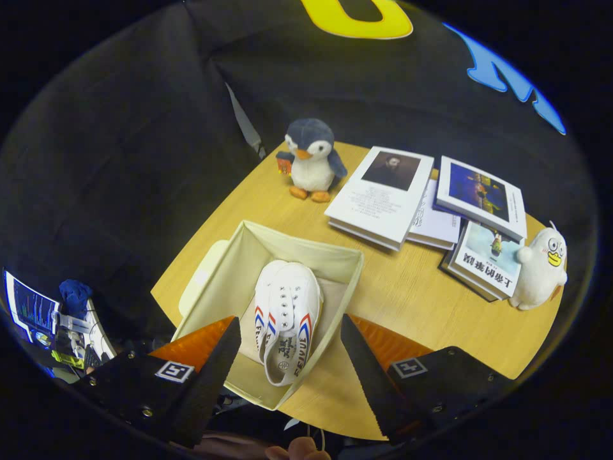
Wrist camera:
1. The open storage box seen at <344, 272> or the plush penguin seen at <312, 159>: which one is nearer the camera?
The open storage box
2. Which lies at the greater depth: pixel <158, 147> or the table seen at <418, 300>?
Pixel <158, 147>
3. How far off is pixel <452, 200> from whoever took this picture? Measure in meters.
Approx. 0.339 meters
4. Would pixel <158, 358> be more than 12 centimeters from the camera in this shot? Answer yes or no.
No
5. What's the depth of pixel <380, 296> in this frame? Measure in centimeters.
Approx. 36.3 centimeters
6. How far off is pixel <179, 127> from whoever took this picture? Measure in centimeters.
Approx. 63.6 centimeters
